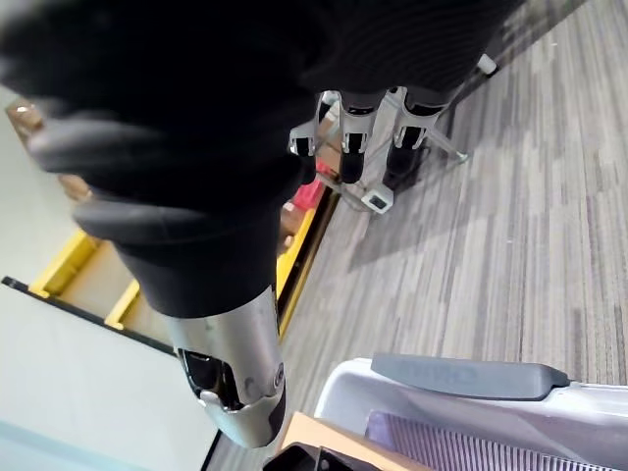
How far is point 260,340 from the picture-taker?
7.4 cm

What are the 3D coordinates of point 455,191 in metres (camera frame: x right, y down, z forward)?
(0.605, -0.222, 1.211)

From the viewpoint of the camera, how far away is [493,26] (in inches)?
2.54

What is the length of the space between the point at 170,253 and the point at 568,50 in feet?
5.053

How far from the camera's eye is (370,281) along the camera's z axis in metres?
1.435

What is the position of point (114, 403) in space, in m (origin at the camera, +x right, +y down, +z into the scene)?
(-1.198, 0.981, 1.859)

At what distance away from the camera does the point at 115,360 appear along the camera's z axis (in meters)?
1.907

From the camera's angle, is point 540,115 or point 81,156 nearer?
point 81,156

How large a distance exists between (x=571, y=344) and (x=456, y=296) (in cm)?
33.2

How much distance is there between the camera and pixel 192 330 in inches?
2.65

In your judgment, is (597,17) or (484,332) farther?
(597,17)

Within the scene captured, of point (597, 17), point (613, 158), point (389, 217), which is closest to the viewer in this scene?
point (613, 158)

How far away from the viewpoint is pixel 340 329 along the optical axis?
1.452 m

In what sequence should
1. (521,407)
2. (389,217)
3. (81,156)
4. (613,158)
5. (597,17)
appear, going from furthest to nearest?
(389,217)
(597,17)
(613,158)
(521,407)
(81,156)

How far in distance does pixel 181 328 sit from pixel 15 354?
93.26 inches

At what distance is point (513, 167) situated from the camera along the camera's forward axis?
1.003 m

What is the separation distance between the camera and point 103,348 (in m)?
1.886

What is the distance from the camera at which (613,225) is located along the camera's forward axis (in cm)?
65.8

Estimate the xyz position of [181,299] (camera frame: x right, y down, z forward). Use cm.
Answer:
(-2.6, 1.1, 6.3)

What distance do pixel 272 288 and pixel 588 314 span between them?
0.820 metres

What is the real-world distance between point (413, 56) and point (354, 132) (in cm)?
10.4

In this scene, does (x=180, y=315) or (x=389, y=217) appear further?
(x=389, y=217)

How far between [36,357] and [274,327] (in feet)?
7.703
